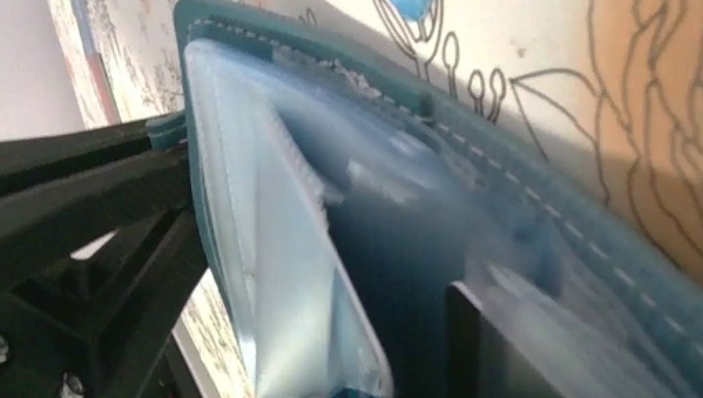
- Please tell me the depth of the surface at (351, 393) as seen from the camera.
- 7.8 centimeters
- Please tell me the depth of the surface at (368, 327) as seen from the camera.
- 7.0 centimeters
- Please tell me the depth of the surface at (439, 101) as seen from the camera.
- 6.6 centimeters
